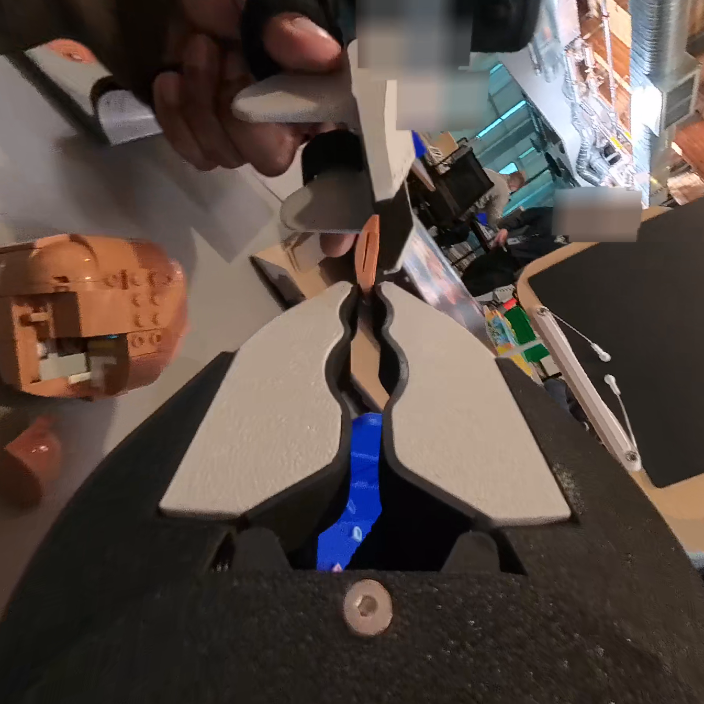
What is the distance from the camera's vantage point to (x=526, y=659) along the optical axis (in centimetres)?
4.9

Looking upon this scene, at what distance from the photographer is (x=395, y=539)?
8.38 inches

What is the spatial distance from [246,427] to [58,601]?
0.033 metres

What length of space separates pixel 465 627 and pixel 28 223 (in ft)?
0.840

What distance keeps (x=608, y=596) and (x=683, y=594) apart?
0.010 m

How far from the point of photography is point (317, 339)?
10.1 centimetres

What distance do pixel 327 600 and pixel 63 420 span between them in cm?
17.7

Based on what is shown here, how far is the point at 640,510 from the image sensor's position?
0.067 meters

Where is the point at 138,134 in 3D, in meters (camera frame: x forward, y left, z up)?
(0.307, 0.159, 0.165)

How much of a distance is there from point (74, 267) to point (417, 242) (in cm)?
44.0

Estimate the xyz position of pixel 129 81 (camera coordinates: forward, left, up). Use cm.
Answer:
(20.4, 11.1, 13.7)

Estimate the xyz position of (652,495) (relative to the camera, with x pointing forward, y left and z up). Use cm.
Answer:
(46.2, -32.8, -15.1)

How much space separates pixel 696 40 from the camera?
377.1 centimetres

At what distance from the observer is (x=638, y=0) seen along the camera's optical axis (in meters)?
2.847

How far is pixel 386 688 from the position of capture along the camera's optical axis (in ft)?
0.155

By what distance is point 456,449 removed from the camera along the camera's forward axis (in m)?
0.075

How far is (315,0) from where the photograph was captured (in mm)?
142

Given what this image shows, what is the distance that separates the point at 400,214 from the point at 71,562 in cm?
14.4
